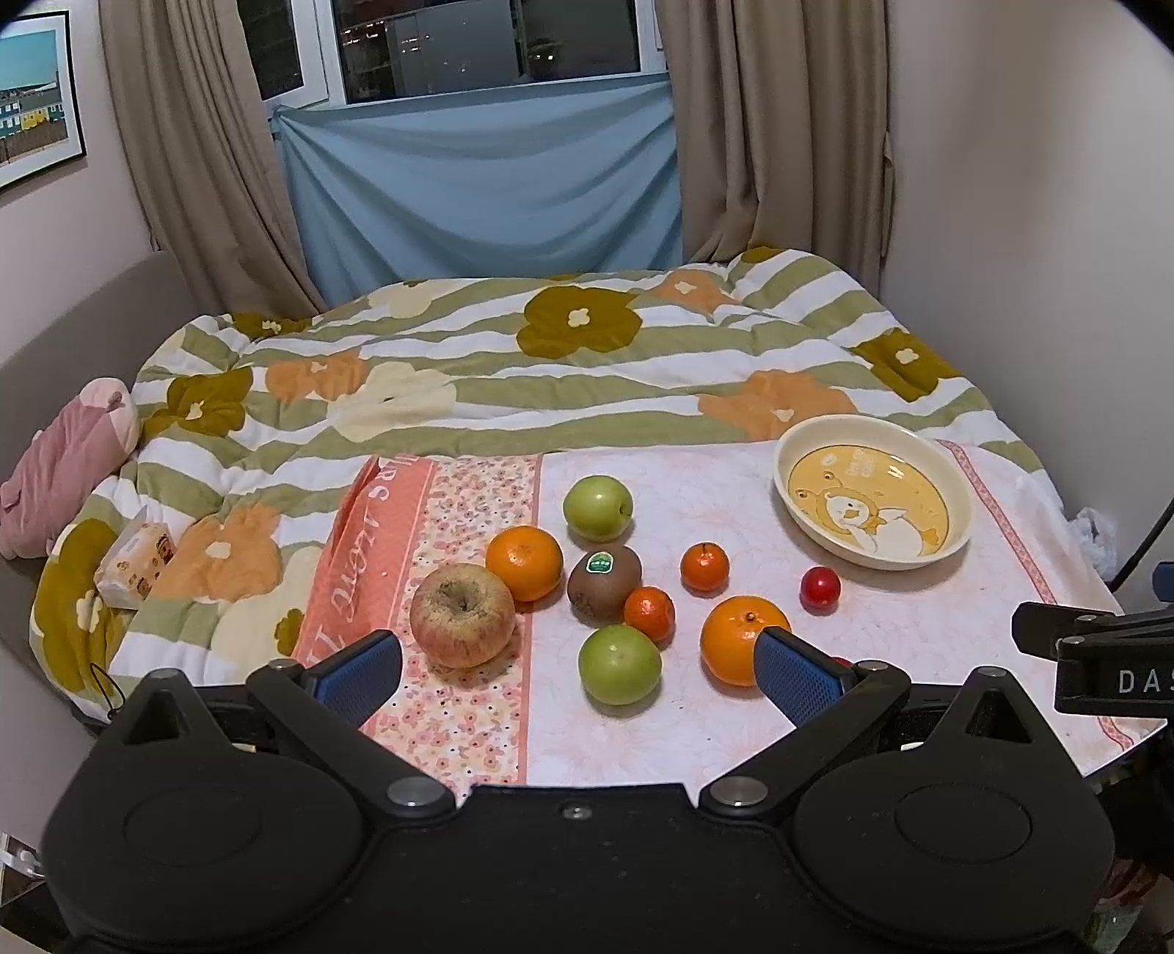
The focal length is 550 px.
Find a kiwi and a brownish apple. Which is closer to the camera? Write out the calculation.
Kiwi: pixel (605, 577), depth ≈ 38.8 cm
Brownish apple: pixel (462, 610), depth ≈ 35.2 cm
Depths: 35.2 < 38.8
Closer to the camera: brownish apple
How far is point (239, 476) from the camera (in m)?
0.904
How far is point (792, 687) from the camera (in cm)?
12.1
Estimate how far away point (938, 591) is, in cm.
38.6
